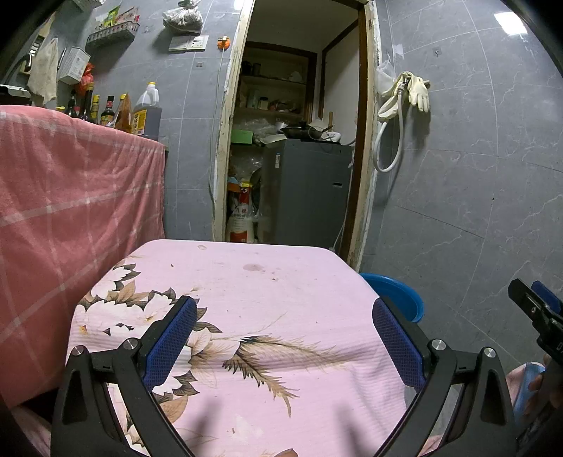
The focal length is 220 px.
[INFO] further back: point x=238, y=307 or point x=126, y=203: point x=126, y=203
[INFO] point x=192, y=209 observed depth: 83.6 cm
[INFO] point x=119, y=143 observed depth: 32.8 cm
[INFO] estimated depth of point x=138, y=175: 45.5 cm
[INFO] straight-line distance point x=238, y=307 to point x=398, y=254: 94.1 cm
